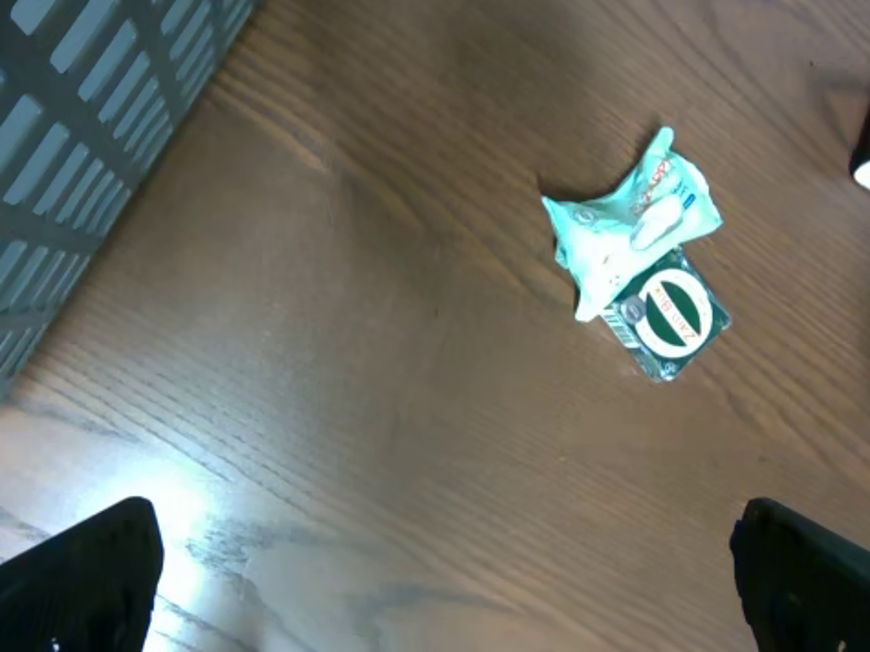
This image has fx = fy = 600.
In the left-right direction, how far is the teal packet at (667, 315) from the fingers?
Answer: 14.2 cm to the right
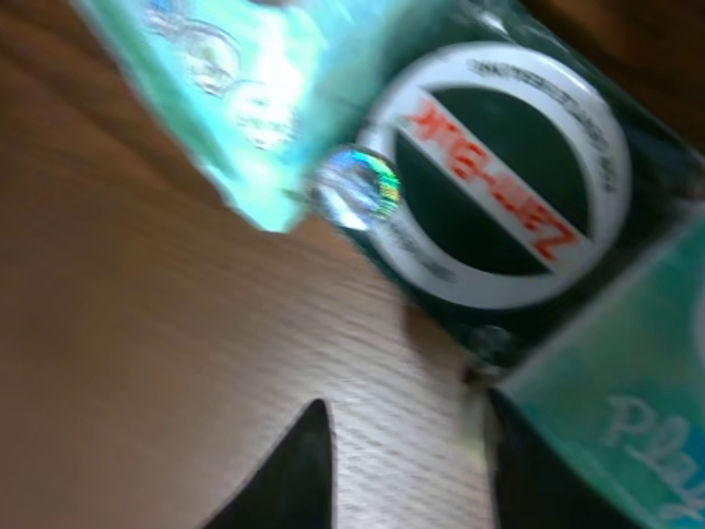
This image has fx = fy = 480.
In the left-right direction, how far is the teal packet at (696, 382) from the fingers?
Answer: 5.7 cm to the right
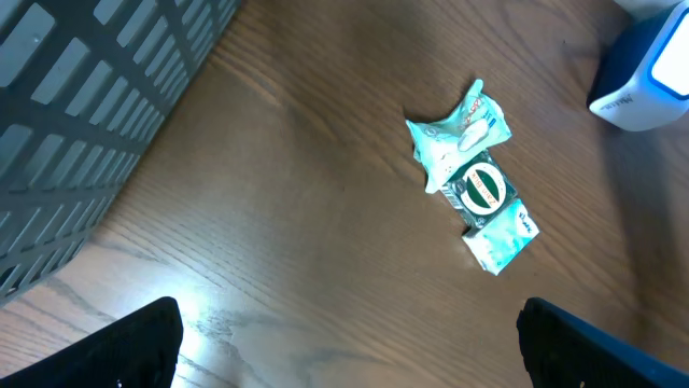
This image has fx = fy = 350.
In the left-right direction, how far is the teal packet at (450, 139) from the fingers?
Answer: 10.3 cm to the right
